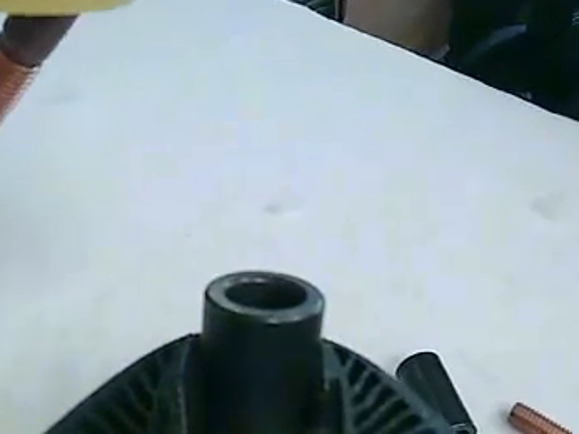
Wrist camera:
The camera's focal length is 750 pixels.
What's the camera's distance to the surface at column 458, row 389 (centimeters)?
About 29.0 centimeters.
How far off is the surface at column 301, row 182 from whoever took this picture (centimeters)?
I'd estimate 38.7 centimeters.
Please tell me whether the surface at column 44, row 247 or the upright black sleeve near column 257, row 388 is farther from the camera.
The farther one is the surface at column 44, row 247.
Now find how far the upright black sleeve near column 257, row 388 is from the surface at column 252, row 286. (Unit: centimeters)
Straight line: 2.0 centimeters.
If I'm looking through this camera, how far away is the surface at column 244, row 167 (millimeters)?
392 millimeters.
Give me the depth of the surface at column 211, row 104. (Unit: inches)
Around 17.2 inches.
